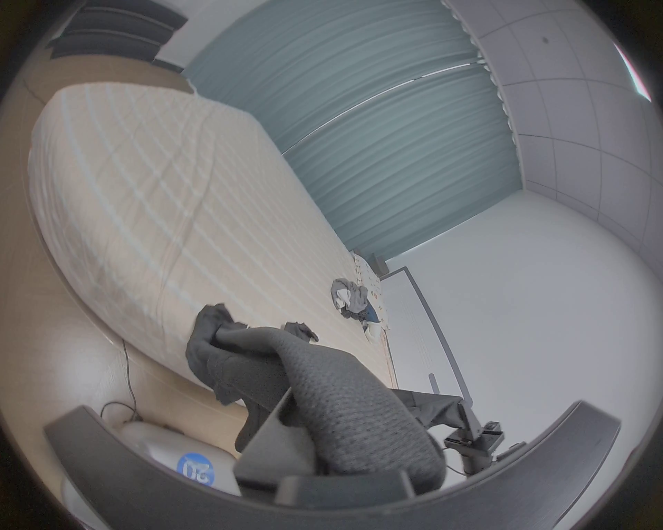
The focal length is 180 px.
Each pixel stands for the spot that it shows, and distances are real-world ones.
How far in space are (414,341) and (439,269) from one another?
811 mm

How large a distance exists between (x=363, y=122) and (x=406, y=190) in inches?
32.70

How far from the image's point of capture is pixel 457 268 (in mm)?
1520

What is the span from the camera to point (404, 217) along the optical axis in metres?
1.94

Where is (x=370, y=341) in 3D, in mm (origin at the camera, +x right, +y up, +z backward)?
(252, -483, -1070)

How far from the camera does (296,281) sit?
2.185ft

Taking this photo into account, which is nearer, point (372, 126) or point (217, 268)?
point (217, 268)

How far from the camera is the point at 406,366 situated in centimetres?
113.2

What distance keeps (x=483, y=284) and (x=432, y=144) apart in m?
1.45

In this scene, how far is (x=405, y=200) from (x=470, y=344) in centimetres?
152.3

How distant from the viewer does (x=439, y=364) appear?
1004 millimetres

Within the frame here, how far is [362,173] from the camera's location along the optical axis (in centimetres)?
168.7

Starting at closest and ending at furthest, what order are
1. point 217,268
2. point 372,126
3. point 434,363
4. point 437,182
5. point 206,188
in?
1. point 217,268
2. point 206,188
3. point 434,363
4. point 372,126
5. point 437,182

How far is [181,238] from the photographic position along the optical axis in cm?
31.0

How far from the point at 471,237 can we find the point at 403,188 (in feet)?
3.08

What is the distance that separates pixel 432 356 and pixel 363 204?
5.160ft

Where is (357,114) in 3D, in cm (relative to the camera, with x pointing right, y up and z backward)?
(25.5, 142.2, -137.0)

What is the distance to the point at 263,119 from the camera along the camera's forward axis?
1.39 metres

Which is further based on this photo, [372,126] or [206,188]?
[372,126]

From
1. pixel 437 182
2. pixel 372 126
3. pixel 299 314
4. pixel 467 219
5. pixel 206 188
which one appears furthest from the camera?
pixel 467 219

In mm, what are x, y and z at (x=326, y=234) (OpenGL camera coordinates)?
(-34, 237, -1383)

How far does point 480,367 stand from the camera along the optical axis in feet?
2.71

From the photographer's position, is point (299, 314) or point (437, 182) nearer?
point (299, 314)
